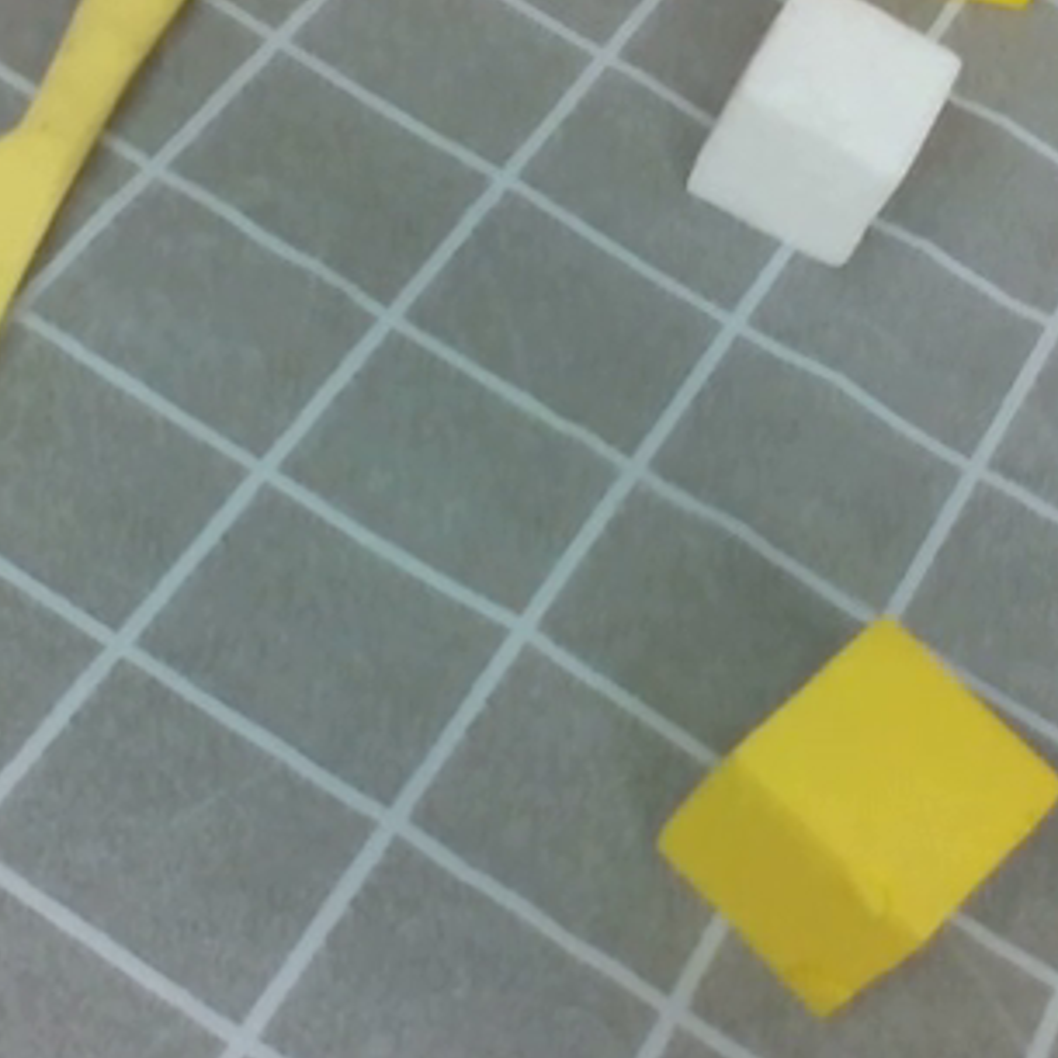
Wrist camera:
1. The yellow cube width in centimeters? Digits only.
4.8
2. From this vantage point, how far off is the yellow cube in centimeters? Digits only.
28.0
